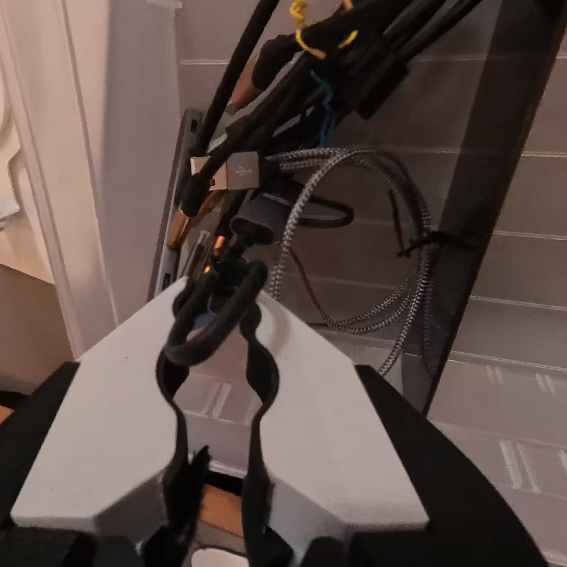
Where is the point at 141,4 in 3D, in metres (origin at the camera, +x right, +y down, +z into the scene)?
(-0.060, -0.112, 0.173)

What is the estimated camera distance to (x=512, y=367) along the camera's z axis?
244 millimetres

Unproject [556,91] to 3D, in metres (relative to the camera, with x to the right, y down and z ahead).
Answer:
(0.103, -0.073, 0.191)

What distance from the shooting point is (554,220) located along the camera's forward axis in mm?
211

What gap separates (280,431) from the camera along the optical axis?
0.077 metres

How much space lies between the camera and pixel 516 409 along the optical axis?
22.2 centimetres

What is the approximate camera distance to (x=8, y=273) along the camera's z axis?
0.279 meters

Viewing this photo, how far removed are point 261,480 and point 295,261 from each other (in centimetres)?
17.5

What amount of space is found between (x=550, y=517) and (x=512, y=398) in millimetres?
66

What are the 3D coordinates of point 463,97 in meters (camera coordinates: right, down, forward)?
(0.071, -0.075, 0.196)

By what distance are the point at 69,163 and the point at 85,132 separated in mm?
14

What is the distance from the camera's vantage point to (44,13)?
0.119 metres

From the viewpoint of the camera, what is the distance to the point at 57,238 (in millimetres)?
138

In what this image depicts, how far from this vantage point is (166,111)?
0.664 feet

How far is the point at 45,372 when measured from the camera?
319 mm
